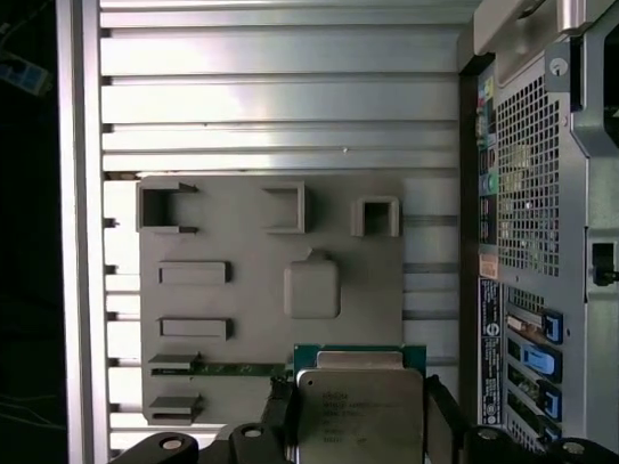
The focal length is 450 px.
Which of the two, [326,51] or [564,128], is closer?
[564,128]

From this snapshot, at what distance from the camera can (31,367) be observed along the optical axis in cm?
124.4

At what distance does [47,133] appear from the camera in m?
1.212

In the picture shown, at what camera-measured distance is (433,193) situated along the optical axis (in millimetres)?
372

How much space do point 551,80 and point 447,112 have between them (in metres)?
0.155

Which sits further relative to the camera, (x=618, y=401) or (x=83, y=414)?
(x=83, y=414)

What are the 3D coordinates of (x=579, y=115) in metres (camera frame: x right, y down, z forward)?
(0.133, -0.057, 0.216)

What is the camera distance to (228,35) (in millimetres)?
380

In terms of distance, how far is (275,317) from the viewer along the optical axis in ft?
1.229

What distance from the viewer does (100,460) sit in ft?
1.284

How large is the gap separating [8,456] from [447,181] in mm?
1463

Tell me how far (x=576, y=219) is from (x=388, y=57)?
0.221 meters

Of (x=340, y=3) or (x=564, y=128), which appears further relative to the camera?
(x=340, y=3)

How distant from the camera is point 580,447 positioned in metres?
0.102

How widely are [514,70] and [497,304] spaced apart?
177 mm

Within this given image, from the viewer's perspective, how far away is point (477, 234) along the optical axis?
1.160 feet

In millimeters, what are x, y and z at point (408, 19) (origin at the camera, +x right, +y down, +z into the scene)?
(82, -175, 370)

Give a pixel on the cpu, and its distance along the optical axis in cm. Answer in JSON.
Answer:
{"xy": [359, 421], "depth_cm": 14.9}
